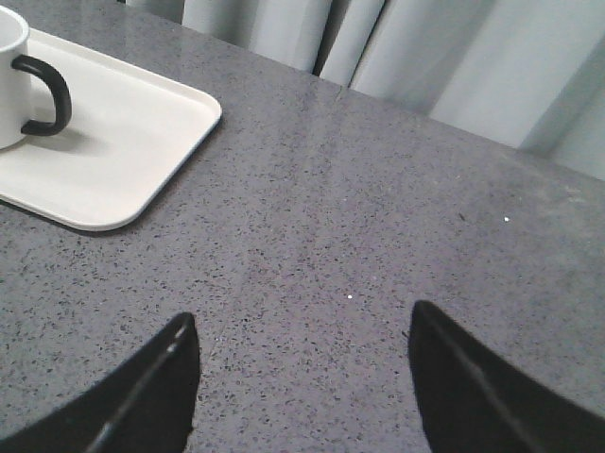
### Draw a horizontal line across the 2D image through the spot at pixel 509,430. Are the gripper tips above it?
Yes.

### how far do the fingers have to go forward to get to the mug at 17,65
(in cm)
24.5 cm in the pointing direction.

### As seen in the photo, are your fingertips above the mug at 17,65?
No.

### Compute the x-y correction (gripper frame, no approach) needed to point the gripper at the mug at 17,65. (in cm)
Go 20.2 cm left and 5.4 cm up.

